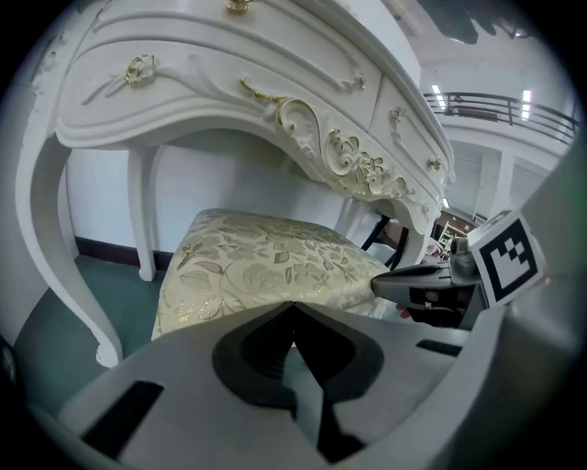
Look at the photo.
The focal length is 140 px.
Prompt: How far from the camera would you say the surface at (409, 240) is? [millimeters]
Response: 399 mm

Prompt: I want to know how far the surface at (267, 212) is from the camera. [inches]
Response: 25.1 in

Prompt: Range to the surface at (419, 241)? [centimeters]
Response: 37.4 cm

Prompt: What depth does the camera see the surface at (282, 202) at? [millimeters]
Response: 640 mm

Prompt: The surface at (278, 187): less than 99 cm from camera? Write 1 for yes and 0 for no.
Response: 1

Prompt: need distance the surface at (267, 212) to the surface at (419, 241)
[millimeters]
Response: 621 mm

